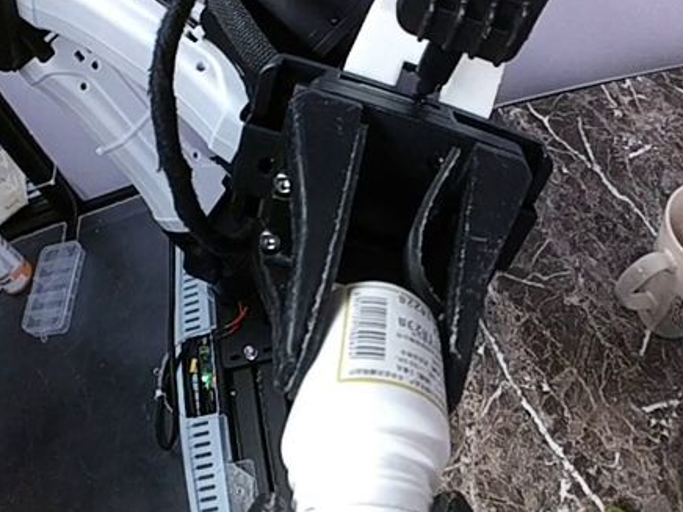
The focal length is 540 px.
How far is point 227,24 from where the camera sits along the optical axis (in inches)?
8.80

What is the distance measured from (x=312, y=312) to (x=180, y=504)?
0.436 meters

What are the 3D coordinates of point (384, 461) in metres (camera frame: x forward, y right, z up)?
(0.086, 0.007, -0.035)

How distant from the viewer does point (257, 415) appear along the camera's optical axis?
0.495 metres

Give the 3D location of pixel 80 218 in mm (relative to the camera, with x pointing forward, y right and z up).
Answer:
(700, -370, 52)

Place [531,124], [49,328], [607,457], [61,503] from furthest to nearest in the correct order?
[531,124], [49,328], [61,503], [607,457]

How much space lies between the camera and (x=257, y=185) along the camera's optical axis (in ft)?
0.576

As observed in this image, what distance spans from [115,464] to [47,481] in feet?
0.306

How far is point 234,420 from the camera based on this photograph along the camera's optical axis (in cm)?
50.0

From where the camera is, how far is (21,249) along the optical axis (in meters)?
0.689

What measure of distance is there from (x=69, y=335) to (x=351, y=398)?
0.601 metres

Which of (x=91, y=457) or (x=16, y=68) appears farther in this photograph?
(x=91, y=457)

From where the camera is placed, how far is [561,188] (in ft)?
1.885

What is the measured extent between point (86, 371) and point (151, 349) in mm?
88

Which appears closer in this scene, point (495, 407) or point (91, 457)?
point (495, 407)

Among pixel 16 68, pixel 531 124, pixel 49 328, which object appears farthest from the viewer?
pixel 531 124

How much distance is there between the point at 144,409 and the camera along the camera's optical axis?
1.702 ft

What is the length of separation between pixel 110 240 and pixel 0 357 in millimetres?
218

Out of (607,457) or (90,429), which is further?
(90,429)

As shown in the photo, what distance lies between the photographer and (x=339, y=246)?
120mm

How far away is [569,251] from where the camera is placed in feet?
1.735

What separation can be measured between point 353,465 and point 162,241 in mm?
603

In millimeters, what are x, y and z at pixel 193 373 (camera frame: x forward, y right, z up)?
(533, -153, -121)
